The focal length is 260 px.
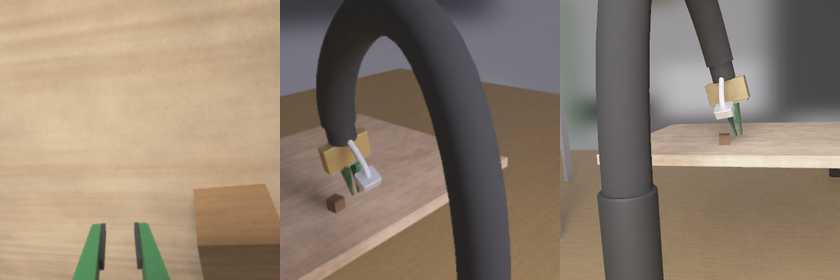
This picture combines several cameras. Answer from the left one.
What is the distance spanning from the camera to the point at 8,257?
180 millimetres

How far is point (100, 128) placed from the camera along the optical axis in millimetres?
115

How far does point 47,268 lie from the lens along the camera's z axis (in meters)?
0.18

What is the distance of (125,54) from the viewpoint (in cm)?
9.7

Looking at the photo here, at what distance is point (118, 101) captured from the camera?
0.11 metres

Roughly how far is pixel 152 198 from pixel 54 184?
0.169ft

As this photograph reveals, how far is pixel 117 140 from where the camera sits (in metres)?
0.12

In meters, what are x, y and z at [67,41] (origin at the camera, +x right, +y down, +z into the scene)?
(-0.027, -0.037, 0.097)

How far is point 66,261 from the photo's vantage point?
0.569ft

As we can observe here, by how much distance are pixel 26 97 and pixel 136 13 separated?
5.8 centimetres

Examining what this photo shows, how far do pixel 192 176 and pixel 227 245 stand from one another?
34 millimetres

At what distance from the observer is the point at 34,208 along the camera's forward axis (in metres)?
0.15

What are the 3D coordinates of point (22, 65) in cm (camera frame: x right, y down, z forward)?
(-4.7, -3.0, 10.4)

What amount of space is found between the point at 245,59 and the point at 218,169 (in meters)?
0.05

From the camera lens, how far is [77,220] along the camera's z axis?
0.15 metres

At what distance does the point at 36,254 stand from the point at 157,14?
6.45 inches

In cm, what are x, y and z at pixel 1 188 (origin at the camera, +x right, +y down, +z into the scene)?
(-7.7, 2.7, 14.4)
